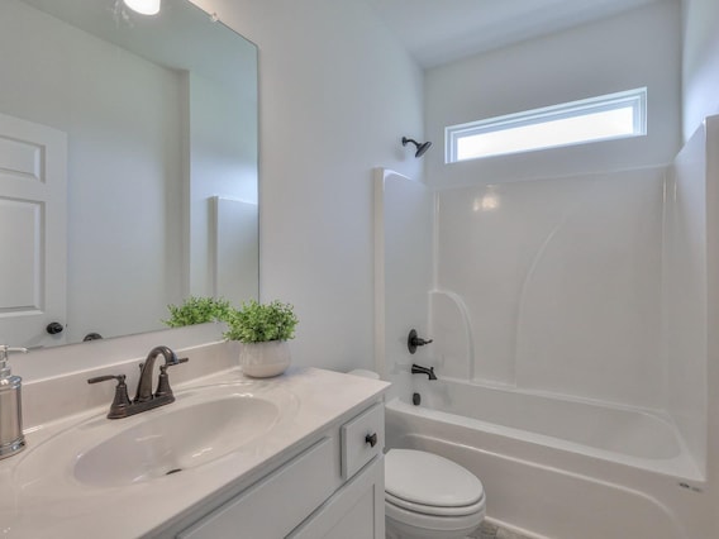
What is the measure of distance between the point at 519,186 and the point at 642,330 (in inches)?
44.3

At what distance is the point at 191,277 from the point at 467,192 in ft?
6.53

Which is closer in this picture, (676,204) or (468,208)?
(676,204)

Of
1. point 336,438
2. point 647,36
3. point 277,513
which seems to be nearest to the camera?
point 277,513

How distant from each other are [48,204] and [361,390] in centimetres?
89

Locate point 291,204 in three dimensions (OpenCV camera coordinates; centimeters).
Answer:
(-28, -27, 145)

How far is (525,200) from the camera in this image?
2324mm

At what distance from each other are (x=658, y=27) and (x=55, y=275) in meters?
3.02

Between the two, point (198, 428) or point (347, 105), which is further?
point (347, 105)

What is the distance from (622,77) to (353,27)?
1.63 m

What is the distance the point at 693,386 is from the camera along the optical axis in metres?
1.48

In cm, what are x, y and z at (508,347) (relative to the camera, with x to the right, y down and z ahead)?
(101, 53, 237)

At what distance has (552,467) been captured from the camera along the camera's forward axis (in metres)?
1.52

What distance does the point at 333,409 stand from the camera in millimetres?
874

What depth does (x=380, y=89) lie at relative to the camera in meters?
2.09

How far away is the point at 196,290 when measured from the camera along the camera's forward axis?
3.75 feet

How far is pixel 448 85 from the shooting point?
2.58m

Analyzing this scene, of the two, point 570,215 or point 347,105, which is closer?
point 347,105

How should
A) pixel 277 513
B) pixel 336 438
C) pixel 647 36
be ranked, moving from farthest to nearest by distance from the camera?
pixel 647 36, pixel 336 438, pixel 277 513

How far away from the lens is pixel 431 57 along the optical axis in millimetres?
2495

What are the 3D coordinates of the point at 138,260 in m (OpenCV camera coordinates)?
(-0.62, -0.03, 0.99)

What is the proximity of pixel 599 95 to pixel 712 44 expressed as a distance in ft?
2.56

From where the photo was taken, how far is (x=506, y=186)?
2.38 m
